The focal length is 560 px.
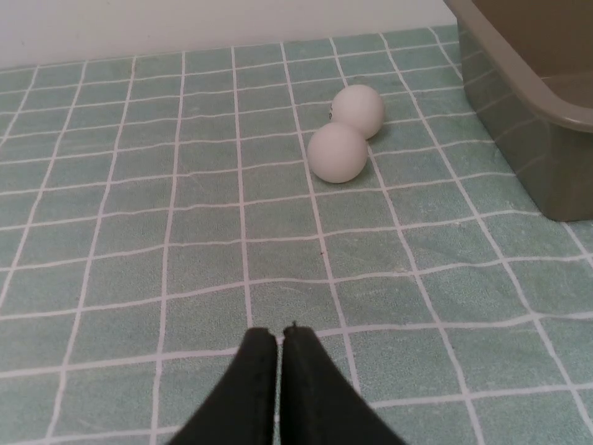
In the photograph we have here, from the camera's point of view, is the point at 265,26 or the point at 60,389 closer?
the point at 60,389

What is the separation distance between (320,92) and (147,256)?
0.706 feet

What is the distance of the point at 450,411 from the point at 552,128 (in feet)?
0.488

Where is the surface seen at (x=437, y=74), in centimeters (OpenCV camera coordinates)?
(11.8, -12.4, 47.9)

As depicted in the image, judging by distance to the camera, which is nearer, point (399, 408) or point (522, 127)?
point (399, 408)

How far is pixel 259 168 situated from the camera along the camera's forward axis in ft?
1.286

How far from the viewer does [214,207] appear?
1.187 ft

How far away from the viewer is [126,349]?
0.282 meters

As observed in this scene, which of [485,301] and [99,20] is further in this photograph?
[99,20]

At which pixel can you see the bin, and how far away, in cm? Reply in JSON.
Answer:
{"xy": [536, 110], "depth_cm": 27.7}

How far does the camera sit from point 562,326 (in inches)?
11.17

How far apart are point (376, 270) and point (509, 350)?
7.8 cm

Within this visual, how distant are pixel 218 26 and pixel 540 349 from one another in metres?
0.407

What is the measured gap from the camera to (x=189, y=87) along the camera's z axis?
0.486 m

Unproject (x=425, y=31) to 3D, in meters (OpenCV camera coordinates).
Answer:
(0.121, -0.181, 0.540)

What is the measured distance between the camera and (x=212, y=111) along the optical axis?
45.3 cm

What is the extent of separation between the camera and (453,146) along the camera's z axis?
0.401 m

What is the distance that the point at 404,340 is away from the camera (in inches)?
11.01
